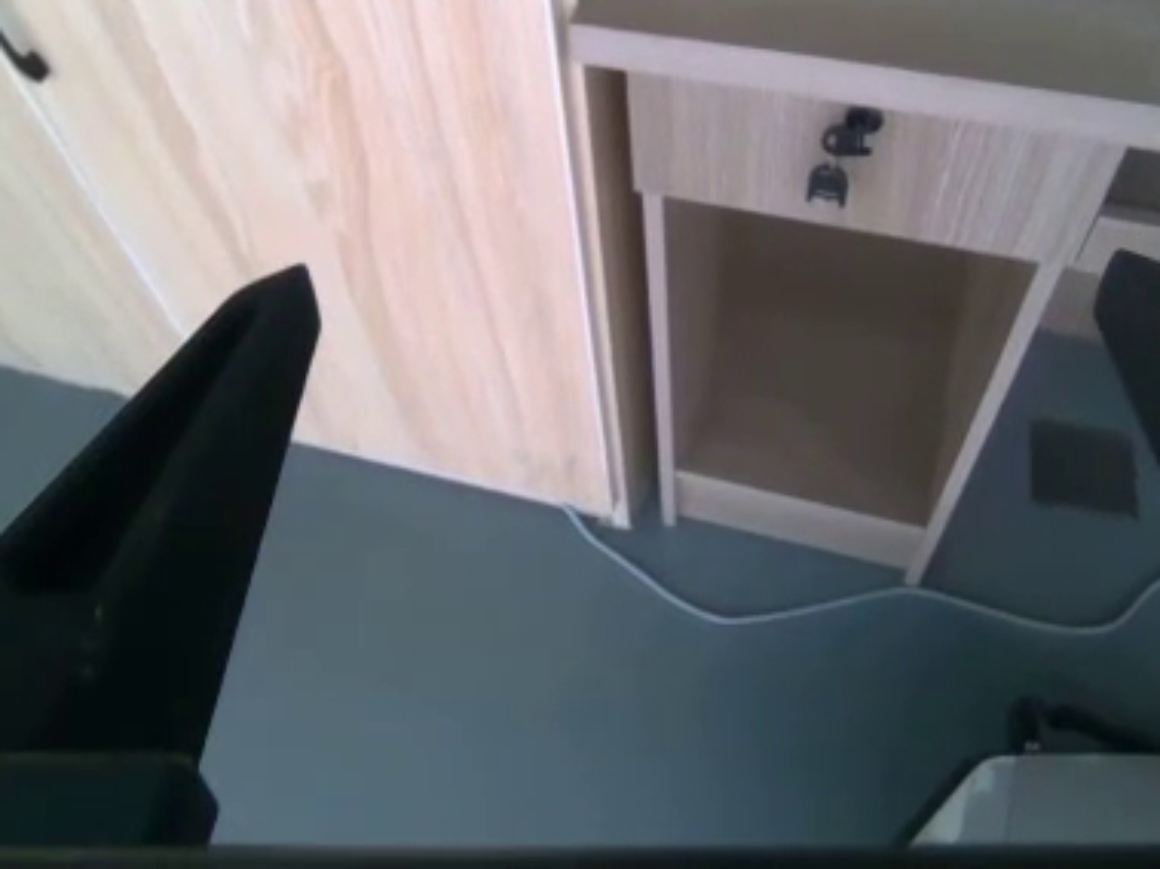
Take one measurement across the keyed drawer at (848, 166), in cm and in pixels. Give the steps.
Real span ≈ 28.7 cm
Edge pixels: (635, 132), (1097, 206)
Span in pixels = √((1097 − 635)² + (206 − 132)²) = 468 px
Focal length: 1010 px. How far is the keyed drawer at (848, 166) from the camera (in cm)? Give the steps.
Distance = focal length × real span ÷ span in pixels = 1010 × 28.7 ÷ 468 = 61.9 cm
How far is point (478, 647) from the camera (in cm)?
109.8
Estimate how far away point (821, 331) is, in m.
1.156
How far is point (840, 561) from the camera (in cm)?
113.7
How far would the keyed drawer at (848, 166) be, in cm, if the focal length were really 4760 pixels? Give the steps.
Distance = focal length × real span ÷ span in pixels = 4760 × 28.7 ÷ 468 = 291.9 cm
